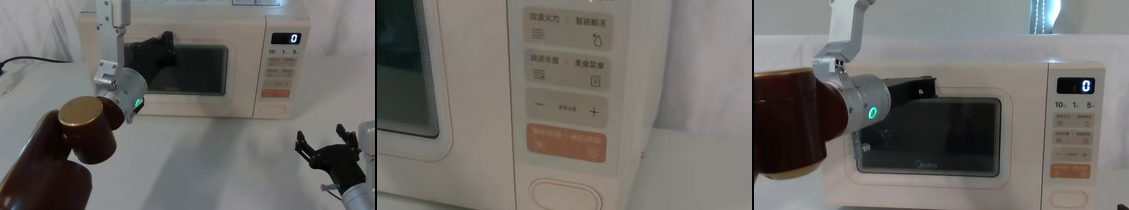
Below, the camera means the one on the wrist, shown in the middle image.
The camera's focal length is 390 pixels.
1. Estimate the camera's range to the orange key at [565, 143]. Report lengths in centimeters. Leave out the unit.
27.2
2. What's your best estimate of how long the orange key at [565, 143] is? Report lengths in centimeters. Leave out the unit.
5.7
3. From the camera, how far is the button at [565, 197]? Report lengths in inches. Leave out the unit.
11.5
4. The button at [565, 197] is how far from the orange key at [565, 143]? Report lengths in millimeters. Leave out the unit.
46
